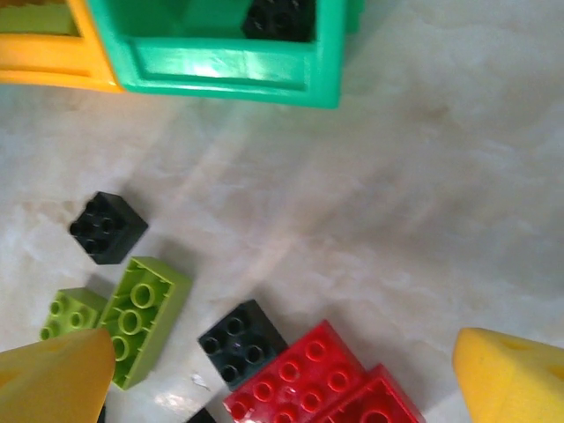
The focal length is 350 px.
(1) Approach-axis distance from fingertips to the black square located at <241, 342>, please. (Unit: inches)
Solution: Around 2.3 inches to go.
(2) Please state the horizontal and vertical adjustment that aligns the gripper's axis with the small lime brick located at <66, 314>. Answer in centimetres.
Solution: You'd move 12.5 centimetres left and 6.6 centimetres down.
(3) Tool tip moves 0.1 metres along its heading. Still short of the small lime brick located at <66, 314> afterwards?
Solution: No
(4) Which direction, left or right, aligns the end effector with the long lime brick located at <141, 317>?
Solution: Should be left.
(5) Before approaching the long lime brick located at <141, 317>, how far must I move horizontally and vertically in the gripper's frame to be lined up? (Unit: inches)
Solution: Move the gripper 3.0 inches left and 2.3 inches down.
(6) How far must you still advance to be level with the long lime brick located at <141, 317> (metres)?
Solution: Looks like 0.075 metres.
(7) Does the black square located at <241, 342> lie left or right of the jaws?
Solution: I'm going with left.
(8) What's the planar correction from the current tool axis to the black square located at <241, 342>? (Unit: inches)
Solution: To line the gripper up with the black square located at <241, 342> in its own frame, it should move 0.8 inches left and 2.3 inches down.
